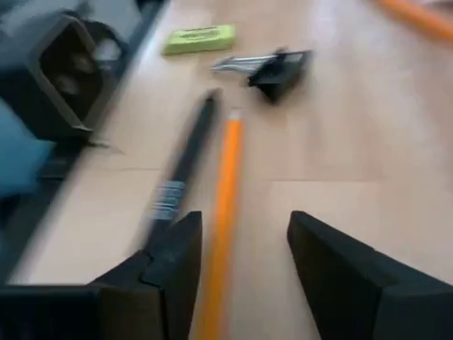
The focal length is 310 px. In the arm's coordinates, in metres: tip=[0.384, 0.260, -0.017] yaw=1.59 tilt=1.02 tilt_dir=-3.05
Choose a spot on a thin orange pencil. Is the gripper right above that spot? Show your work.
Thin orange pencil: pixel (218, 217)
Going straight down, the gripper lands at: (246, 222)
Offset right in the image ≈ -0.010 m
Offset up in the image ≈ 0.000 m
Image right, in the arm's axes = (cos(yaw), sin(yaw)) = (cos(1.59), sin(1.59)) = (-0.019, 1.000)
Image up, in the arm's axes = (-sin(yaw), cos(yaw)) = (-1.000, -0.019)
Move = offset right × image right + offset up × image up = -0.010 × (-0.019, 1.000) + 0.000 × (-1.000, -0.019) = (0.000, -0.010) m
Goal = tip + move = (0.384, 0.260) + (0.000, -0.010) = (0.384, 0.250) m
Length of the move = √(0.000² + (-0.010)²) = 0.010 m
Lined up (within 0.02 m)? 0.010 < 0.02, so yes
